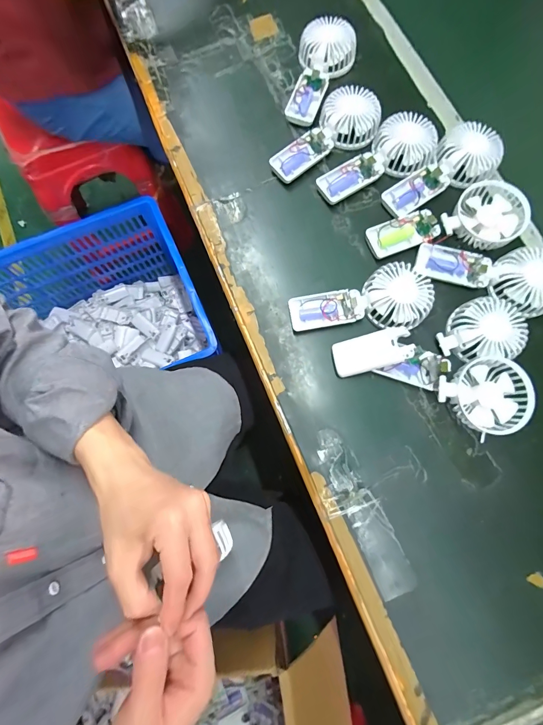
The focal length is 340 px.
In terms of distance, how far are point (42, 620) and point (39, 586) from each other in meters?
0.03

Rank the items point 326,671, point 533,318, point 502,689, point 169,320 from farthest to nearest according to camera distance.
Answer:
point 169,320 > point 326,671 > point 533,318 > point 502,689

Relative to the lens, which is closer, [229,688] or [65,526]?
[65,526]

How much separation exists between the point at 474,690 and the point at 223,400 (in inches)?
17.95

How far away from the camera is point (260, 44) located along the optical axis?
1.823ft

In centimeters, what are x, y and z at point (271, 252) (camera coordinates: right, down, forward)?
(0.0, -15.7, 48.3)

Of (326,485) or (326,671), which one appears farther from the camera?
(326,671)

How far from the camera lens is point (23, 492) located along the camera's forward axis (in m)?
0.27

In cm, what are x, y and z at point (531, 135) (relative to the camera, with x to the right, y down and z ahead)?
(85.5, -74.4, 110.6)

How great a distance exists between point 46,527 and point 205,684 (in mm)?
172

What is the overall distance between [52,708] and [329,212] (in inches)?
23.37

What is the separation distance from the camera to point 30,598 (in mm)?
279

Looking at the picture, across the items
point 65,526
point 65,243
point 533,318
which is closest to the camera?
point 65,526

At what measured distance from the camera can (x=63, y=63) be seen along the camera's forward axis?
61.5cm

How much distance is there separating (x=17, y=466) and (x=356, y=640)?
1.04m

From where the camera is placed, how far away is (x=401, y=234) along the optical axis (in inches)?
18.22

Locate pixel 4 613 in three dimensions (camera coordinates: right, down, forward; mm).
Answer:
(-201, 188, 253)

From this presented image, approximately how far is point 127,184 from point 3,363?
3.930 ft

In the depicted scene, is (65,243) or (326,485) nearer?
(326,485)

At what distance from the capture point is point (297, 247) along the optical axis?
1.586 ft

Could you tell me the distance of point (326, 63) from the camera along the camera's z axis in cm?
51.6

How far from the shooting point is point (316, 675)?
72.8 cm

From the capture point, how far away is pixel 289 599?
0.50 metres
